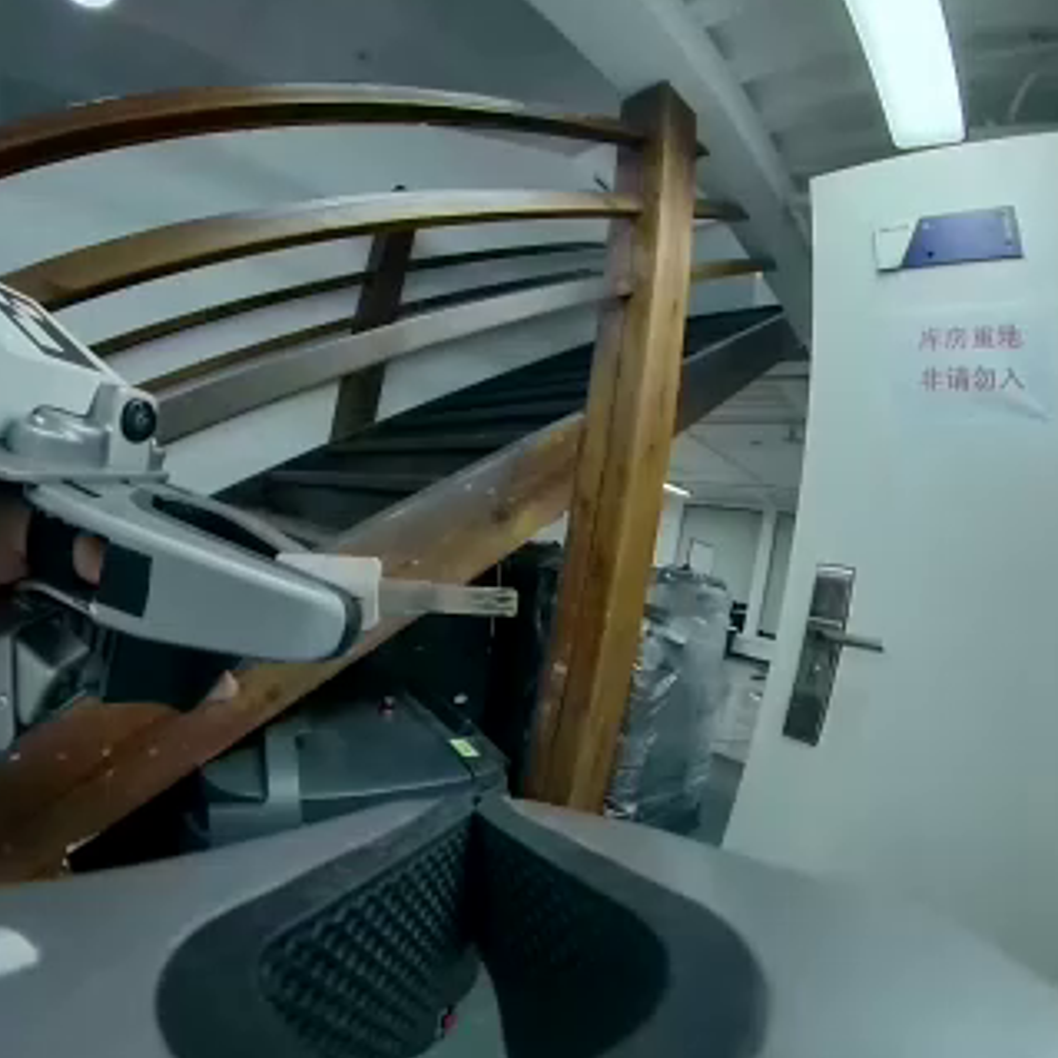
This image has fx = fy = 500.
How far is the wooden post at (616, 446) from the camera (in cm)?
117.8
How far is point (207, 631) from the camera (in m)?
0.124
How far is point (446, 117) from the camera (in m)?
0.803
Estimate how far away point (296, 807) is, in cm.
69.7
